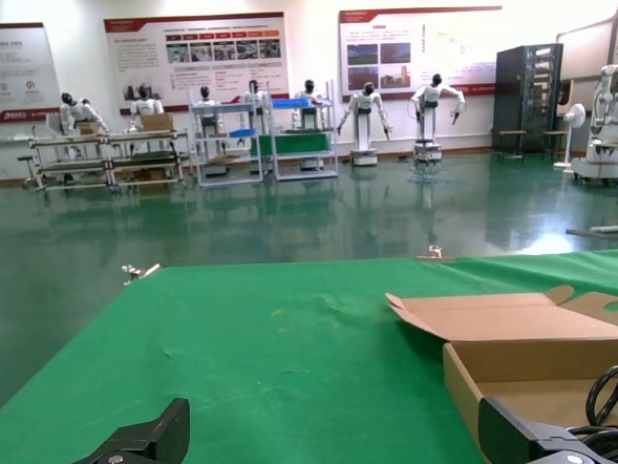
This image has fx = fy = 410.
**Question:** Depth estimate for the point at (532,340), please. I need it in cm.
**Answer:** 43 centimeters.

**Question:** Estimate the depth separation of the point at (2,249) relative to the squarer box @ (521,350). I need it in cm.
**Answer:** 289 centimeters.

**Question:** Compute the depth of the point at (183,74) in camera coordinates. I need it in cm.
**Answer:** 572 centimeters.

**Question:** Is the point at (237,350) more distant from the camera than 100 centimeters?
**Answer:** No.

